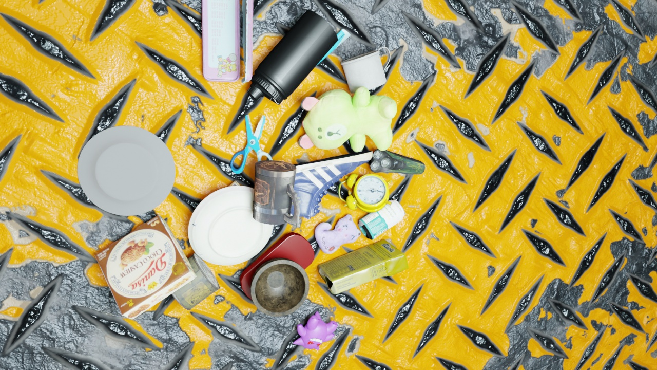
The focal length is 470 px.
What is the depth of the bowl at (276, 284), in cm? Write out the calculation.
Edge pixels: (250, 287), (309, 287)
Actual size parallel to the image plane ~ 12.2 cm
Apparent size = 309 - 250 = 59 px
Depth = focal length * actual size / apparent size = 470 * 12.2 / 59 = 97.2 cm
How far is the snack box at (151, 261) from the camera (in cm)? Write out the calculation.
Edge pixels: (110, 289), (179, 244)
Actual size parallel to the image plane ~ 15.9 cm
Apparent size = sqrt((179 - 110)**2 + (289 - 244)**2) = 82 px
Depth = focal length * actual size / apparent size = 470 * 15.9 / 82 = 91.1 cm
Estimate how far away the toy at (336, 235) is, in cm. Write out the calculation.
Edge pixels: (317, 243), (354, 223)
Actual size parallel to the image plane ~ 9.5 cm
Apparent size = sqrt((354 - 317)**2 + (243 - 223)**2) = 42 px
Depth = focal length * actual size / apparent size = 470 * 9.5 / 42 = 106.3 cm
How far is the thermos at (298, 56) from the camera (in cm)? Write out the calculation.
Edge pixels: (325, 19), (255, 99)
Actual size parallel to the image plane ~ 21.3 cm
Apparent size = sqrt((325 - 255)**2 + (99 - 19)**2) = 106 px
Depth = focal length * actual size / apparent size = 470 * 21.3 / 106 = 94.4 cm
